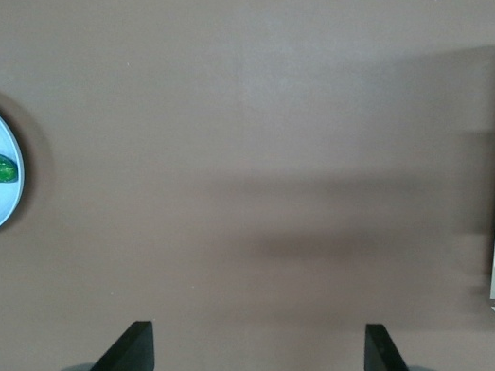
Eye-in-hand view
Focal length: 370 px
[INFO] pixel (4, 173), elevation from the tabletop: 3 cm.
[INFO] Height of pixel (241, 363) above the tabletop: 0 cm.
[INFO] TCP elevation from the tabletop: 38 cm.
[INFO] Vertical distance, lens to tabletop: 52 cm.
